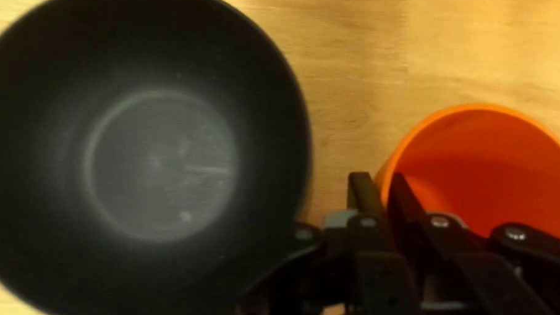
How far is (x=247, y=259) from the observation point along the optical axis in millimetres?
109

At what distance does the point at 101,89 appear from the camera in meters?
0.28

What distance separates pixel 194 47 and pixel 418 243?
0.19m

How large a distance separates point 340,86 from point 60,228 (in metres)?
0.19

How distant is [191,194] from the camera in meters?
0.28

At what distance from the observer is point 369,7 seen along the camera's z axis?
0.31 metres

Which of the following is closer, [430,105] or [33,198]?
[33,198]

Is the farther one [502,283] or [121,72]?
[121,72]

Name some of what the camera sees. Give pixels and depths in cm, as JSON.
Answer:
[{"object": "round black bowl", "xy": [159, 161], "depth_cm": 28.8}, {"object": "tapered orange cup", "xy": [499, 175], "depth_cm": 18.7}]

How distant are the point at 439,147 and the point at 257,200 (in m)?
0.12

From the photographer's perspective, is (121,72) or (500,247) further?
(121,72)

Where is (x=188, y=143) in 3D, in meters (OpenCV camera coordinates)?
(-0.058, -0.009, 0.290)

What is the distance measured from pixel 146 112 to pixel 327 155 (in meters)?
0.12

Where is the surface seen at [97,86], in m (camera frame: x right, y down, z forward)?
(-0.111, -0.043, 0.280)

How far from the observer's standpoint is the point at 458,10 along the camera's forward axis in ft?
1.01

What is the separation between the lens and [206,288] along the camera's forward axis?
0.10 metres

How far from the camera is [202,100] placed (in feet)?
0.96

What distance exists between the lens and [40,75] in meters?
0.25
